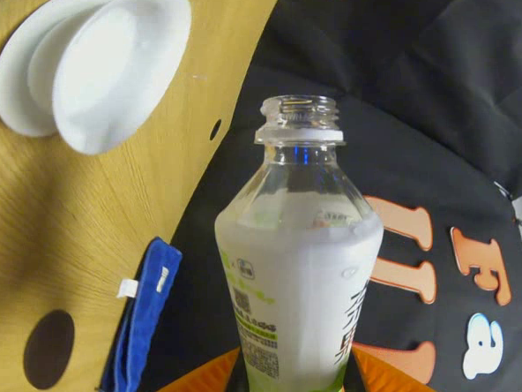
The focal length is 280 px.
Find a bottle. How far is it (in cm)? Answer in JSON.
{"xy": [297, 228], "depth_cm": 8.1}
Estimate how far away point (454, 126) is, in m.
0.886
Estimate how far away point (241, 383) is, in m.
0.111
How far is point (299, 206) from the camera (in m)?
0.086
